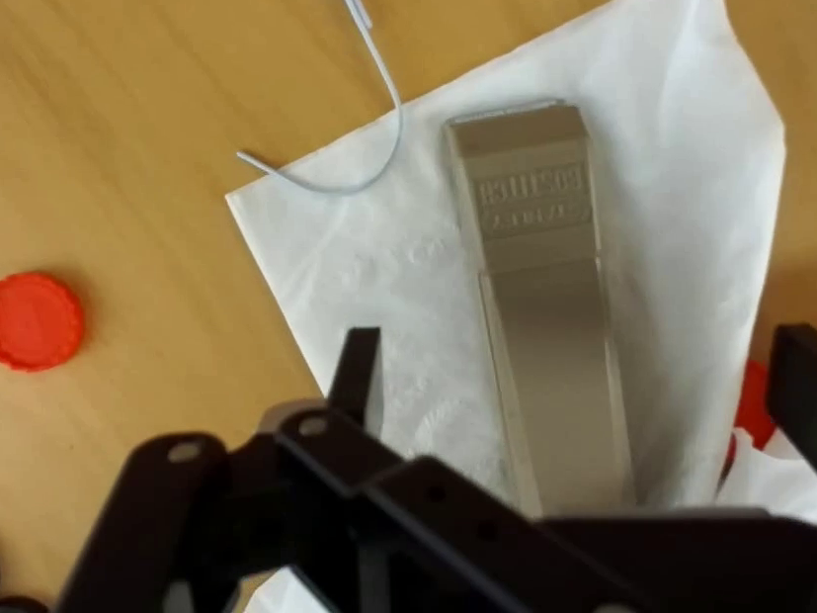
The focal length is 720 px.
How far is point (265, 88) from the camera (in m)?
0.229
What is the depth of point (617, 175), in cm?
22.0
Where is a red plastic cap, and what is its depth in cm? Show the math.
Location: (32, 309)
Endpoints: (31, 273), (31, 371)
Size in pixels = 371 − 273 = 98 px
Real size ≈ 3.2 cm
Distance = focal length × real size / size in pixels = 720 × 3.2 / 98 = 23.5 cm
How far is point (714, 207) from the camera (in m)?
0.203
